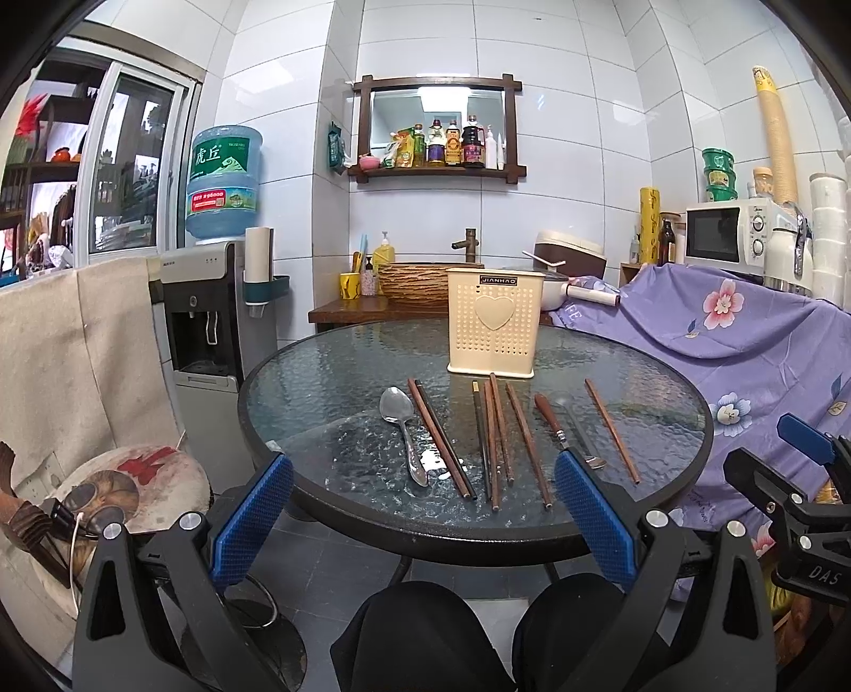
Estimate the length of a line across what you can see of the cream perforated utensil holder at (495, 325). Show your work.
Real span ≈ 13.0 cm
Opposite edges: (449, 319), (537, 325)
Apparent span = √((537 − 449)² + (325 − 319)²) = 88 px
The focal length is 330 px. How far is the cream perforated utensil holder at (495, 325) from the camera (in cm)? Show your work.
Distance = focal length × real span / apparent span = 330 × 13.0 / 88 = 48.8 cm
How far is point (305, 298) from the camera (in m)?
1.080
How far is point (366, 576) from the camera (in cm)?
81.1
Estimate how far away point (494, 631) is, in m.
0.616
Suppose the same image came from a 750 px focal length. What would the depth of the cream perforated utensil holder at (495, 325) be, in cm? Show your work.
Distance = focal length × real span / apparent span = 750 × 13.0 / 88 = 110.8 cm
